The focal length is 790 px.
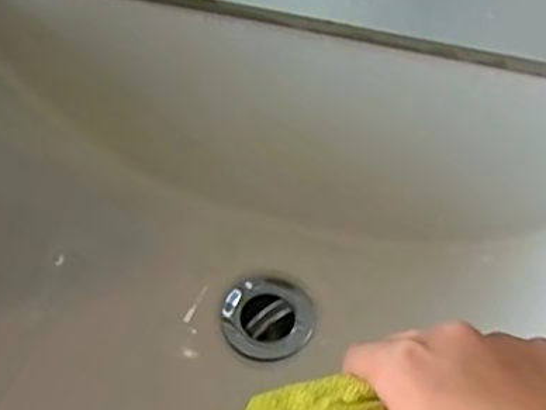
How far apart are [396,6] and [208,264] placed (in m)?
0.189

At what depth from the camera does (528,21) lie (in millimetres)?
443

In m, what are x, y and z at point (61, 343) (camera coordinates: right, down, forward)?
(-0.111, 0.073, 0.406)

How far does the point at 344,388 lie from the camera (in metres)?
0.329

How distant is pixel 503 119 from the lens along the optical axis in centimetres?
49.6

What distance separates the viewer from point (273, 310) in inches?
19.28

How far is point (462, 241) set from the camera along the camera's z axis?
1.687ft

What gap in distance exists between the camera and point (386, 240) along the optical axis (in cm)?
52.5

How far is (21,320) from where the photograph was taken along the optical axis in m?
0.397

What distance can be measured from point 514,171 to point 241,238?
0.177 m

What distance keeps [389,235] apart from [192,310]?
14.4 centimetres

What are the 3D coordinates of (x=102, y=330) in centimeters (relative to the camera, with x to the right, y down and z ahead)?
(-9.3, 6.8, 42.1)

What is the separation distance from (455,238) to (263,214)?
12.6cm

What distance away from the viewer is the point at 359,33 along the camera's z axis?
43.4cm

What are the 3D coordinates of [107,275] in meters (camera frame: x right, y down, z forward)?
(-0.093, 0.040, 0.442)

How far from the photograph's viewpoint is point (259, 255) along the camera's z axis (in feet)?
1.701
